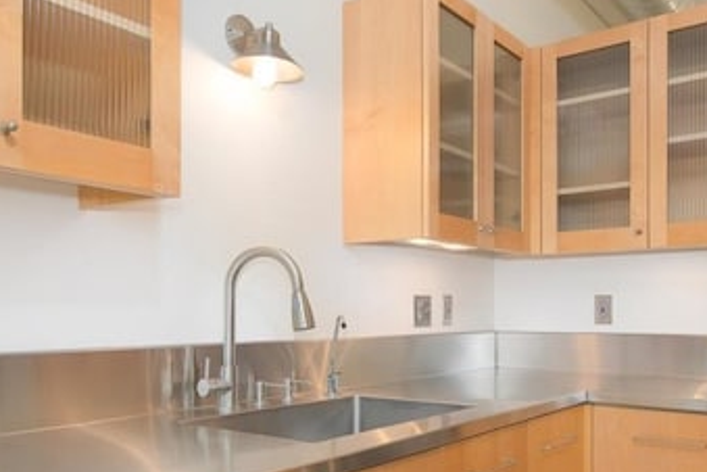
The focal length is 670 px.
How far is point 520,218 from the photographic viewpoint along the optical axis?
2472 mm

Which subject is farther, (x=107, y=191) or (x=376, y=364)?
(x=376, y=364)

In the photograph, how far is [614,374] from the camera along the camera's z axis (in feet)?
7.97

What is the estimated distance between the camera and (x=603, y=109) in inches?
95.7

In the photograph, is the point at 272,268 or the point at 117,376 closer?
the point at 117,376

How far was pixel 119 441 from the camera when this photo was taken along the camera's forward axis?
1221 mm

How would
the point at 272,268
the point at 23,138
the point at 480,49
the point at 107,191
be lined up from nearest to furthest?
the point at 23,138, the point at 107,191, the point at 272,268, the point at 480,49

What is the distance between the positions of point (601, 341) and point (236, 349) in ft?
4.93

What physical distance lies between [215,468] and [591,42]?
208 cm

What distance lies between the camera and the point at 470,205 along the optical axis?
2.17 metres

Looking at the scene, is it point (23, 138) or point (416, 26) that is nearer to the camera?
point (23, 138)

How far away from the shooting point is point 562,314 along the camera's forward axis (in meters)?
2.69

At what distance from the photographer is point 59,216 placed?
1406mm

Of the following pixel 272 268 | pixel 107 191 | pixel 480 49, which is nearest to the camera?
pixel 107 191

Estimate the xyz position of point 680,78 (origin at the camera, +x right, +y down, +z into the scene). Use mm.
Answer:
(1116, -532, 2242)

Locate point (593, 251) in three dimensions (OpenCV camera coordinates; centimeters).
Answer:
(87, 6, 237)

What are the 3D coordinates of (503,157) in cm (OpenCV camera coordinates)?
(55, -28, 241)

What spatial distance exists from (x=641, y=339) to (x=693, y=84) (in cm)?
91

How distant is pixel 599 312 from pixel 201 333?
5.41 feet

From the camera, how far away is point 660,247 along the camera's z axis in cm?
222

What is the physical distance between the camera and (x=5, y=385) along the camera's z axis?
4.14 feet

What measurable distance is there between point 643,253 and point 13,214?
212 cm

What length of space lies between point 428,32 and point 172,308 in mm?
1075
